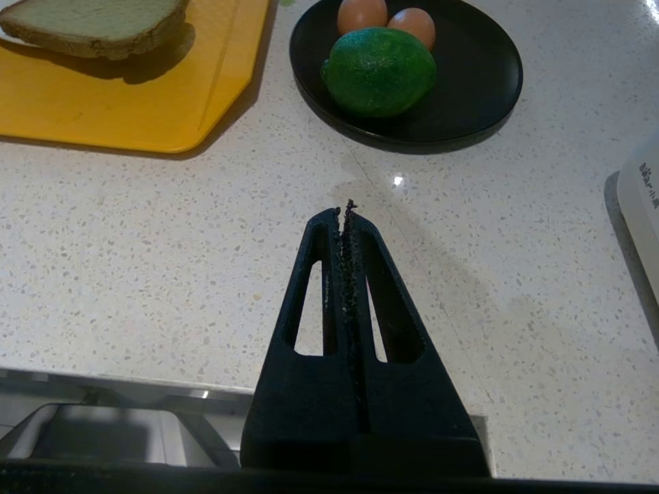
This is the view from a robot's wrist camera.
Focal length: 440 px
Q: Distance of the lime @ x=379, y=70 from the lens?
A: 32.2 centimetres
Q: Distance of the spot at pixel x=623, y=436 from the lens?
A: 27.6 centimetres
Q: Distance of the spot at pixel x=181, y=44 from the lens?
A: 39.6 centimetres
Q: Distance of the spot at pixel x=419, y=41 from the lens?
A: 33.1 centimetres
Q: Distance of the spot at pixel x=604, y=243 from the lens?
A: 34.1 centimetres
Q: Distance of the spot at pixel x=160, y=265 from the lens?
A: 29.5 centimetres
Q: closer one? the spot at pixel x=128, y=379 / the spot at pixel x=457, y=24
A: the spot at pixel x=128, y=379
